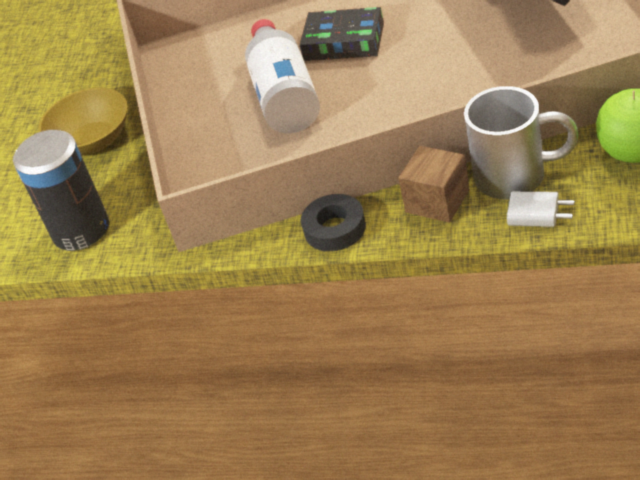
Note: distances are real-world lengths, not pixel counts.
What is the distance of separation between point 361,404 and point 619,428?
43.7cm

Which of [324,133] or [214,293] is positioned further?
[214,293]

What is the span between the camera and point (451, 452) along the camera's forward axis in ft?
6.57

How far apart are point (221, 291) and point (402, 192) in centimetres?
118.0

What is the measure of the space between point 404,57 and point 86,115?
0.39 metres

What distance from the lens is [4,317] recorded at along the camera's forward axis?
7.993ft

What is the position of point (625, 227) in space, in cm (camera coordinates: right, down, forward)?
(29.6, -1.2, 117.7)

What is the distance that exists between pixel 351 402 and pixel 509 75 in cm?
89.5

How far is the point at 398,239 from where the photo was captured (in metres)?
1.23

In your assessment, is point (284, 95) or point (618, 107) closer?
point (618, 107)

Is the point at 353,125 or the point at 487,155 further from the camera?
the point at 353,125

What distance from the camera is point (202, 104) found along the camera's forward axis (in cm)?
144.4

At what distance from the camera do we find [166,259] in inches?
50.13

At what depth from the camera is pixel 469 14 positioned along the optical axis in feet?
4.81

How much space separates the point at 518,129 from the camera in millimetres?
1175

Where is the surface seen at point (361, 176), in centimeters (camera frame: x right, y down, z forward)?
(4.3, -6.6, 126.5)

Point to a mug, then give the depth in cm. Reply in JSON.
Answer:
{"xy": [514, 149], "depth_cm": 118.9}

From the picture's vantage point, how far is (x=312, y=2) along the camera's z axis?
5.083 ft

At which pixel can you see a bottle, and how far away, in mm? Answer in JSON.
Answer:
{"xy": [281, 79], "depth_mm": 1342}
